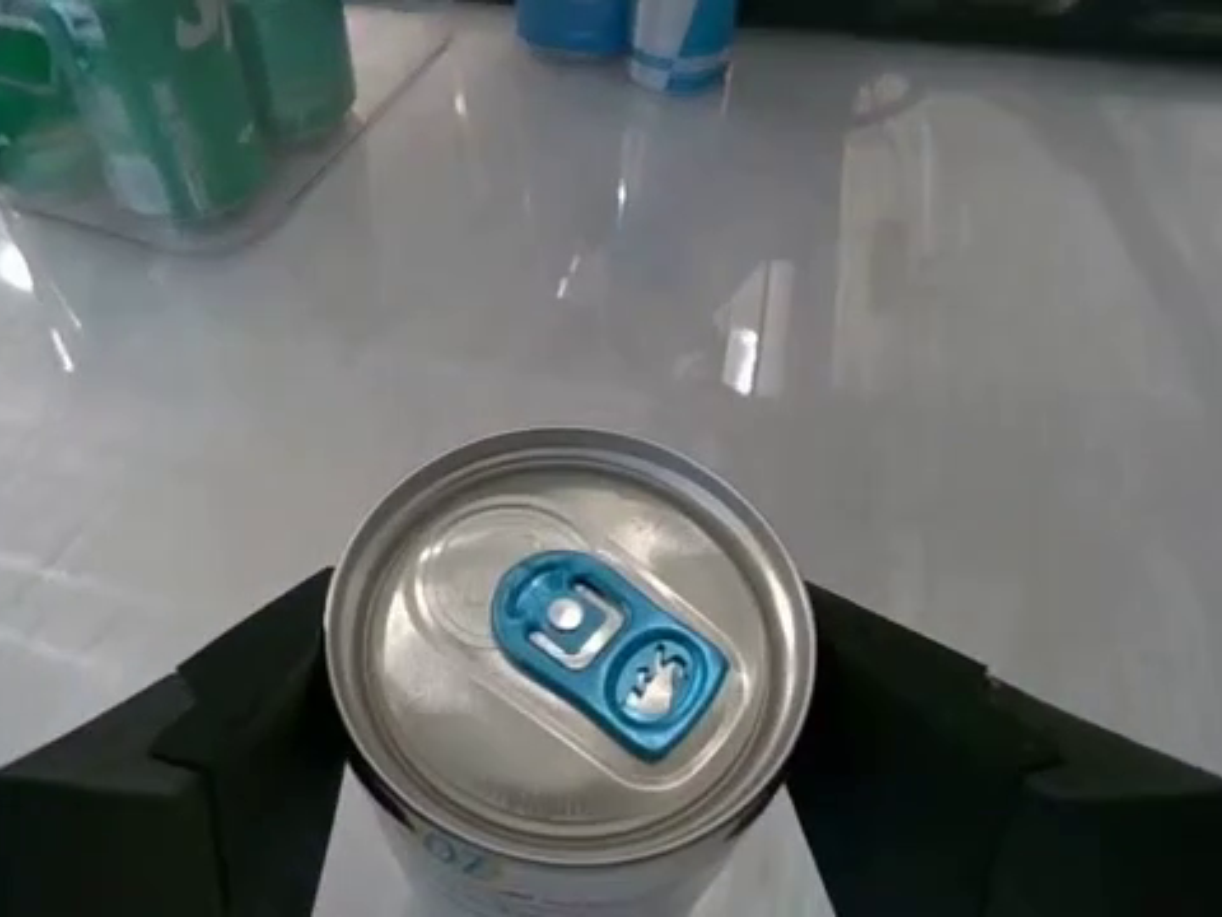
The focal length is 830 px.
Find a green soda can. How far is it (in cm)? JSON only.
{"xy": [151, 59], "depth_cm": 28.8}
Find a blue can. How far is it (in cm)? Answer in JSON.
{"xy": [586, 39], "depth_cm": 41.0}
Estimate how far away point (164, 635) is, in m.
0.235
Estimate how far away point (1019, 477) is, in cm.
25.6
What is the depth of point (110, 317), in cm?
32.0
